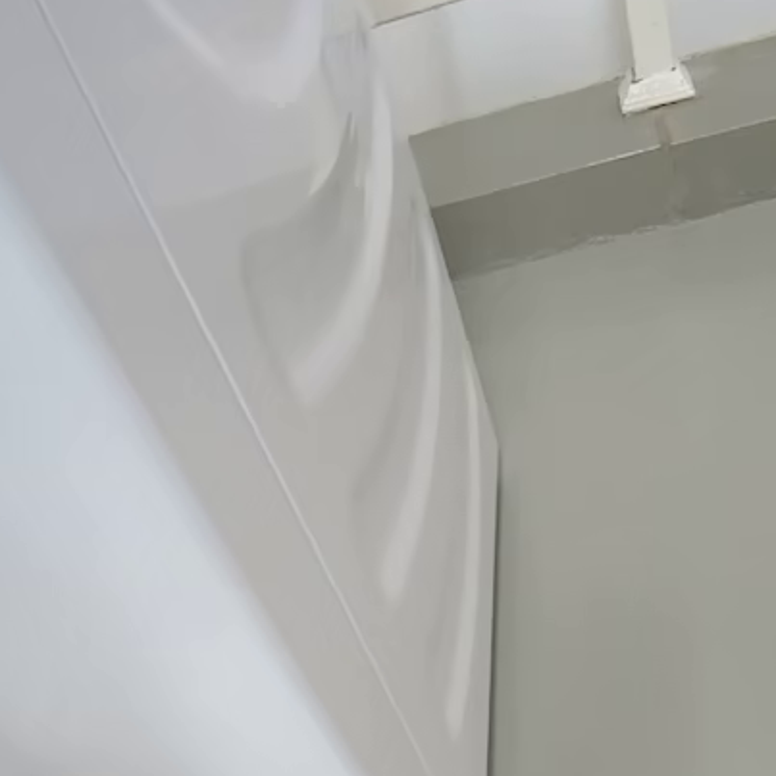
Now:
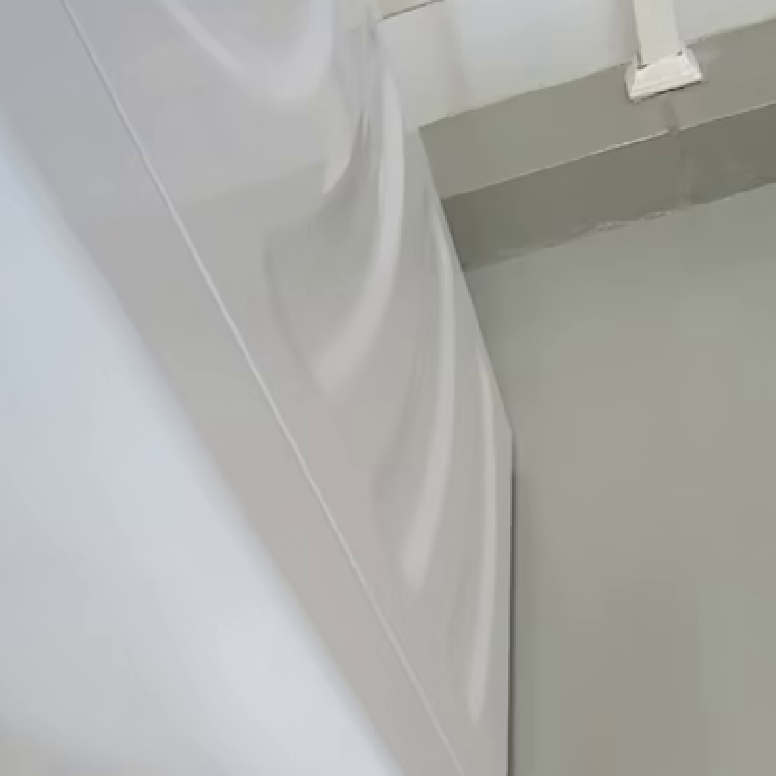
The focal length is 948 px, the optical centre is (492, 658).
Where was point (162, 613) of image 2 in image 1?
[128, 619]
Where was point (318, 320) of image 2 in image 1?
[300, 321]
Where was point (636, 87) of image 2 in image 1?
[629, 101]
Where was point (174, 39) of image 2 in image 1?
[154, 25]
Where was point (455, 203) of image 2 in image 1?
[444, 211]
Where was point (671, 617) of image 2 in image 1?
[655, 633]
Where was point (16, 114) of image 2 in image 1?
out of view
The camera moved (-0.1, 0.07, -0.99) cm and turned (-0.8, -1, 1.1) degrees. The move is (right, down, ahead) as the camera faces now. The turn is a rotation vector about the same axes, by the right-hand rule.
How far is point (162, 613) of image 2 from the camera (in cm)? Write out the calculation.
Match in image 1: (128, 619)
Lens distortion: small
Without the rotation = (128, 619) rotated by (0.8, 1, -1.1) degrees = (146, 613)
Disparity in x = 146 - 162 = -16 px
Pixels from centre = 146 - 492 = -346 px
Depth = (focal length * move right - pixels from centre * move ahead) / disparity = (948 * (-0.1) - (-346) * (-0.99)) / (-16) = (-94.8 - 342.54) / (-16) = -437.34 / (-16) = 27.3 cm
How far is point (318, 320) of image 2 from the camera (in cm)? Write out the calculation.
Match in image 1: (300, 321)
Lens distortion: small
Without the rotation = (300, 321) rotated by (0.8, 1, -1.1) degrees = (310, 311)
Disparity in y = 311 - 320 = -9 px, too small to triangulate
Depth by eye: about 32.4 cm
